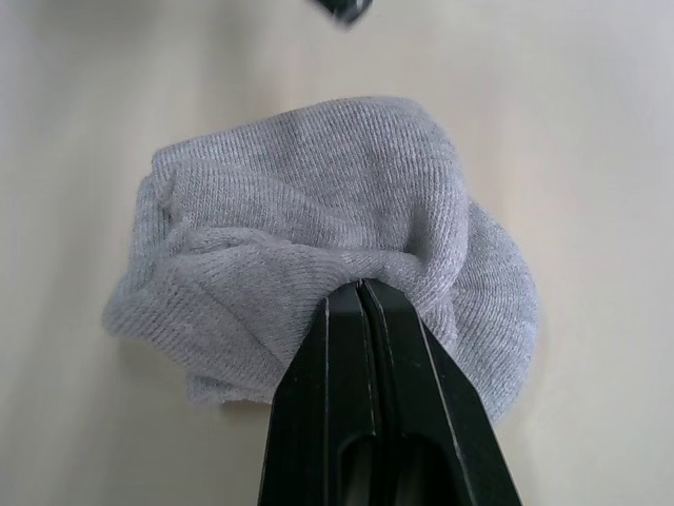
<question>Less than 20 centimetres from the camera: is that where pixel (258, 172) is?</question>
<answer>yep</answer>
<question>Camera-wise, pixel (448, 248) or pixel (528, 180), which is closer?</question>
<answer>pixel (448, 248)</answer>
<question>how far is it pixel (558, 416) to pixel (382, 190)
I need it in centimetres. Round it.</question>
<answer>about 7 centimetres</answer>
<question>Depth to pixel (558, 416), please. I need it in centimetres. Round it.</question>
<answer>about 10 centimetres</answer>
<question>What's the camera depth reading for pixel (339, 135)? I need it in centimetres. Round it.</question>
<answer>about 11 centimetres</answer>
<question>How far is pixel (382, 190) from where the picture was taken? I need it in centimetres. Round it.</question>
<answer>about 11 centimetres</answer>
